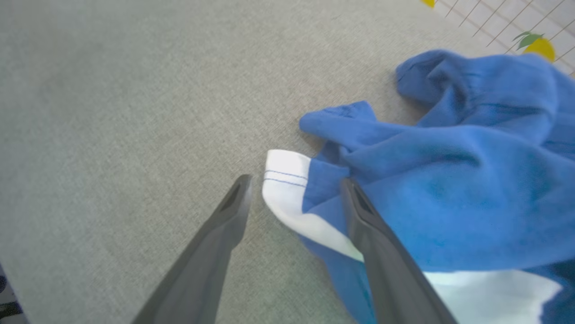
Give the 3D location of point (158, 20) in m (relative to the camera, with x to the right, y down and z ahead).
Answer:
(-0.114, -0.124, 0.192)

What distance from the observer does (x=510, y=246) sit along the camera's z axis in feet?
0.26

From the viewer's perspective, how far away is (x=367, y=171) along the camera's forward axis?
0.11 m

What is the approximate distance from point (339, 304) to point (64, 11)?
33.0 cm

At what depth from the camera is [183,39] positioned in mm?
185

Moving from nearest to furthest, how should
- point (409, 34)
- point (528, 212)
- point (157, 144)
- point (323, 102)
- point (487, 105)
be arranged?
1. point (528, 212)
2. point (487, 105)
3. point (157, 144)
4. point (323, 102)
5. point (409, 34)

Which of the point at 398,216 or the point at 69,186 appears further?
the point at 69,186

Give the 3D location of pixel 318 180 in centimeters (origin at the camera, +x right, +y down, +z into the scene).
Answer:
(1.8, 1.1, 12.4)

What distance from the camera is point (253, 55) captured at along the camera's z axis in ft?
0.60

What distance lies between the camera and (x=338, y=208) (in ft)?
0.35

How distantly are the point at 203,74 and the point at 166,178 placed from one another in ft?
0.28

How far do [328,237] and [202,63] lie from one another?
0.16 metres

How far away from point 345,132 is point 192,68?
0.13 m

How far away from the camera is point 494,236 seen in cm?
8.2

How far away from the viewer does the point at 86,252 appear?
0.418ft

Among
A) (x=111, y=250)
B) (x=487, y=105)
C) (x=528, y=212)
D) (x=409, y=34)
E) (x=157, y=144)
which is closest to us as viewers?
(x=528, y=212)

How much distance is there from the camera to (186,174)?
5.64 inches

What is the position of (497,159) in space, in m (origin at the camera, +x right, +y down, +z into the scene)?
(0.080, -0.001, 0.082)

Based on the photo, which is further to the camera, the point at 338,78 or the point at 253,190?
the point at 338,78

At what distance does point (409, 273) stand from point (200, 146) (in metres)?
0.14

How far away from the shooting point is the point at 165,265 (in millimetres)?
125

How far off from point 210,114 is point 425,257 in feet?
0.49

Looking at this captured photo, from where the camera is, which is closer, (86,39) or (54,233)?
(54,233)
